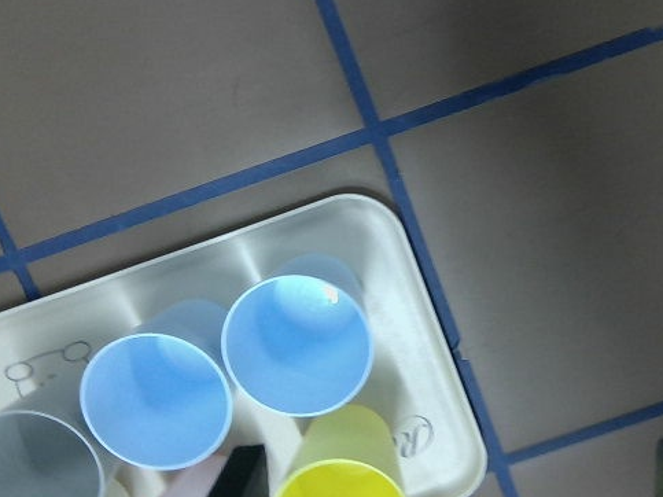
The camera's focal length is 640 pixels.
Relative to the jaws, the side-to-side position of the cup at pixel 297,338 is 3.3 inches to the left.
